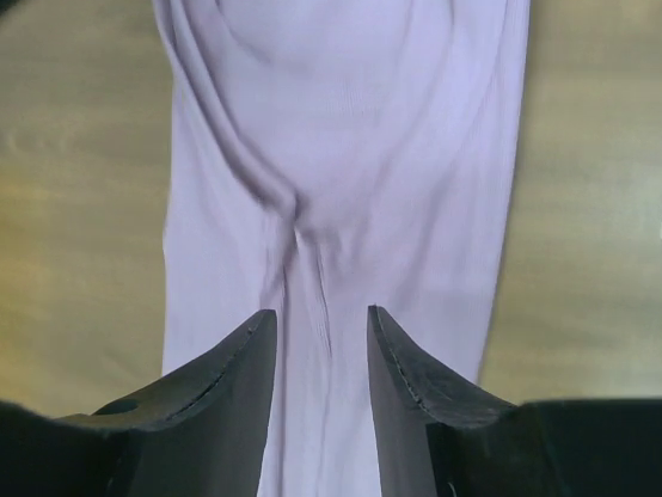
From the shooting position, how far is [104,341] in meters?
0.334

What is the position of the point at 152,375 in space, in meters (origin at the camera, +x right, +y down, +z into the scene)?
(-0.121, 0.086, 0.318)

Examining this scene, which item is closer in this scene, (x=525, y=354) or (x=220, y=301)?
(x=525, y=354)

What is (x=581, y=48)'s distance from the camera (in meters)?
0.206

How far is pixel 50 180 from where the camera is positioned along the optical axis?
344 mm

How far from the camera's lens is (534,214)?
0.219m

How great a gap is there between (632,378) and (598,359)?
1.6 cm

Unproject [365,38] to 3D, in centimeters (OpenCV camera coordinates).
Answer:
(1.7, -10.7, 24.1)

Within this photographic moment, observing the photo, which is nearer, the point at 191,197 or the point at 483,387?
the point at 483,387

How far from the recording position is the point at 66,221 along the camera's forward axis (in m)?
0.340

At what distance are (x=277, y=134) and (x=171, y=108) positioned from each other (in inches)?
3.18

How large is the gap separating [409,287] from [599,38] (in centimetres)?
14.1

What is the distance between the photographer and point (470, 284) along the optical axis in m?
0.230

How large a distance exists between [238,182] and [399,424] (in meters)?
0.217

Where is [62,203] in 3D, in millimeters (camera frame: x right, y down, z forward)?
(-193, -32, 340)

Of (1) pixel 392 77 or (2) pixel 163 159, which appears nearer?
(1) pixel 392 77

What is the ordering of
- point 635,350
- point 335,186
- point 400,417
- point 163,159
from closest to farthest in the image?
point 400,417 → point 635,350 → point 335,186 → point 163,159

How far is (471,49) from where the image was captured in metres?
0.218

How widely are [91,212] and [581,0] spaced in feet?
1.031

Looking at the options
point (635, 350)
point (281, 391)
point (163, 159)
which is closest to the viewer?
point (635, 350)

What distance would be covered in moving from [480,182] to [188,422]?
19.3cm

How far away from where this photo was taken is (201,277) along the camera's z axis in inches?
11.65

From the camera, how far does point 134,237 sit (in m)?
0.316
